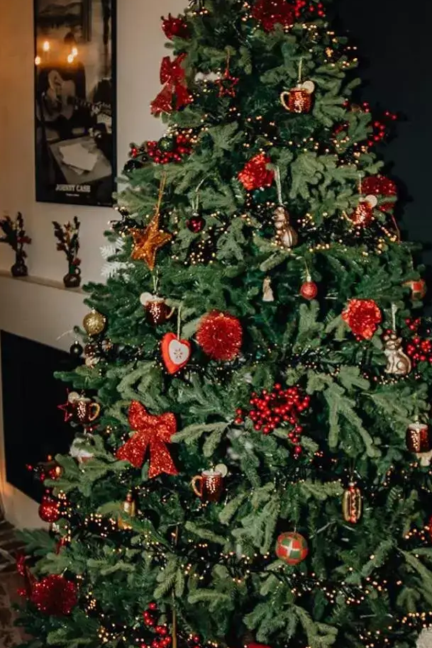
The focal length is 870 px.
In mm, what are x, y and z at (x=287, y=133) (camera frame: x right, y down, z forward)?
(235, -623, 2848)

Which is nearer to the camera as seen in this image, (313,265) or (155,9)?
(313,265)

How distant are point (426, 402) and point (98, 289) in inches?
46.2

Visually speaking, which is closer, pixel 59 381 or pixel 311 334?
pixel 311 334

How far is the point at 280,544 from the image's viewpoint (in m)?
2.61

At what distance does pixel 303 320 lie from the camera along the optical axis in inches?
106

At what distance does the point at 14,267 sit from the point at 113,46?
1394 mm

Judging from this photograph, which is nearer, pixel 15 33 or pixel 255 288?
pixel 255 288

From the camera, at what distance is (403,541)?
9.18 ft

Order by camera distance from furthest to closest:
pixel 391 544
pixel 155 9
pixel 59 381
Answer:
pixel 59 381, pixel 155 9, pixel 391 544

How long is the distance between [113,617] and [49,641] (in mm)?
232

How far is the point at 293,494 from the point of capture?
2.62 meters

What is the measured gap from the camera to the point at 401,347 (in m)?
2.82

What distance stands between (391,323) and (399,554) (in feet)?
2.48

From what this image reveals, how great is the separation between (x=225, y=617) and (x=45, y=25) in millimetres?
2921

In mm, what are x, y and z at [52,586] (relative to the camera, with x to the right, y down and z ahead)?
(-556, 899, 2987)

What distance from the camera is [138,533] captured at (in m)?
2.84

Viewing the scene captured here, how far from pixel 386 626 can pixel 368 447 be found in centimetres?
61

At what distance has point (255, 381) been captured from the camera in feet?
8.64

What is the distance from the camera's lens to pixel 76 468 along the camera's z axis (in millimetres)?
2950

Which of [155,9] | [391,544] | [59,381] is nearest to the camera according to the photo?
[391,544]

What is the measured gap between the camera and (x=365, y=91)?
3454 mm

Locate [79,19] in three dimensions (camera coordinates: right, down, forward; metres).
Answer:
(-0.61, -1.37, 3.97)
